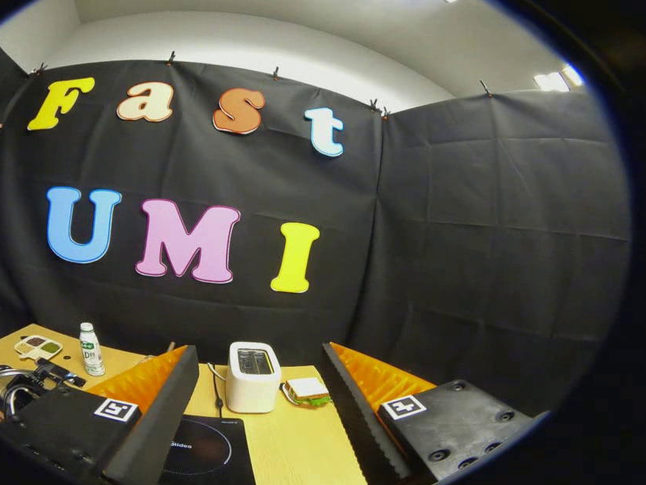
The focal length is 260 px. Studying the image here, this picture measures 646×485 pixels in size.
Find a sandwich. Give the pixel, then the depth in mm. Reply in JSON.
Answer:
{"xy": [306, 391], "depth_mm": 597}

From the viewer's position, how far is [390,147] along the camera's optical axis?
1221 millimetres

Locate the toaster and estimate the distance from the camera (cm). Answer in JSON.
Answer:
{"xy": [253, 375], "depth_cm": 49.0}

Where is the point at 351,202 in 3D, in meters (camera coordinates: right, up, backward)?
(0.138, 0.202, -1.142)

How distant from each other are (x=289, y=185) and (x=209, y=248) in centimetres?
43.3

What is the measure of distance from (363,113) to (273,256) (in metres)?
1.01

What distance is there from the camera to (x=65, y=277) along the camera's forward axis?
21.89 inches

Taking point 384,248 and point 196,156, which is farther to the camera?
point 384,248

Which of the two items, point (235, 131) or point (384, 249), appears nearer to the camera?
point (235, 131)

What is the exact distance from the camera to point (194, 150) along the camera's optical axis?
820 millimetres

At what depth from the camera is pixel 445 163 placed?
0.97m

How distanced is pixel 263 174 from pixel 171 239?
1.520 feet

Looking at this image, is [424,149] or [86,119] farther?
[424,149]

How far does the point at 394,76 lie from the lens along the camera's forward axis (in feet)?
4.84

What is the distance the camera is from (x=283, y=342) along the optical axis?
988 millimetres

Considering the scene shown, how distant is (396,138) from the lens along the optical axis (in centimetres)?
119.9

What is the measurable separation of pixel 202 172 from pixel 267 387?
84.8 centimetres

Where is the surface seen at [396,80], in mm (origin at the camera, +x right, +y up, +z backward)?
(658, 1335, -1475)

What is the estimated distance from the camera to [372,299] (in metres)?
1.12
